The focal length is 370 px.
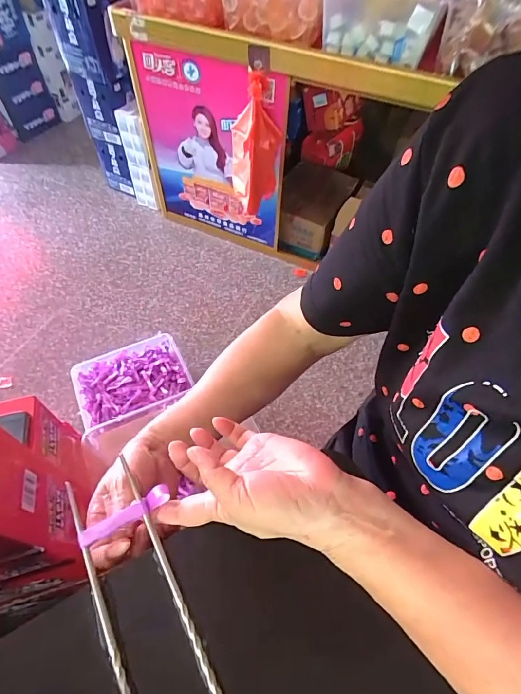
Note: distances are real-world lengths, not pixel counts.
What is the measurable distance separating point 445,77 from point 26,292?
1.63 metres

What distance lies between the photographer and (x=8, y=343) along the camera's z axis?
4.452 ft

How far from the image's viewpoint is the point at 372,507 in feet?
0.84

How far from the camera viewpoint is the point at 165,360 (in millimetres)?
1124

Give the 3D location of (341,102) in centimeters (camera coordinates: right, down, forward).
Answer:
(39.4, -118.8, 180.7)

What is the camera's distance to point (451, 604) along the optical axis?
8.77 inches

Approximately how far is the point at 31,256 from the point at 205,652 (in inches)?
71.85

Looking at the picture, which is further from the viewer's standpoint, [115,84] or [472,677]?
[115,84]

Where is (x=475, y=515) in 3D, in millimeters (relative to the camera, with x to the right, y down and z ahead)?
(146, 114, 252)

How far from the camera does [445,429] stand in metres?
0.26

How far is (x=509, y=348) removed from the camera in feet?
0.69

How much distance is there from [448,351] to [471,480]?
89 mm

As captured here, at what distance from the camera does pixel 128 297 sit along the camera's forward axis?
147.5 centimetres

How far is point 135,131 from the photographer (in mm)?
1576

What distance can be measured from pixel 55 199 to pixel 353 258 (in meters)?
2.06

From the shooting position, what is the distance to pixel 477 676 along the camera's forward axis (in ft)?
0.71

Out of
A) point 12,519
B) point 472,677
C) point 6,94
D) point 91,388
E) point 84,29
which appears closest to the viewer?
point 472,677

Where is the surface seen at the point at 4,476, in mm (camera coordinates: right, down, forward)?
(-262, 132, 379)

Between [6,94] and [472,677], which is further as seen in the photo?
[6,94]

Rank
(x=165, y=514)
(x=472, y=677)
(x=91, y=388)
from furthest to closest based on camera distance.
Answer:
(x=91, y=388) → (x=165, y=514) → (x=472, y=677)

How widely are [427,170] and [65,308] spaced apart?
1.49 metres

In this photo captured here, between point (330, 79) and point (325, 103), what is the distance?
105.5 cm

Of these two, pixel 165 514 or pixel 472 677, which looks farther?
pixel 165 514
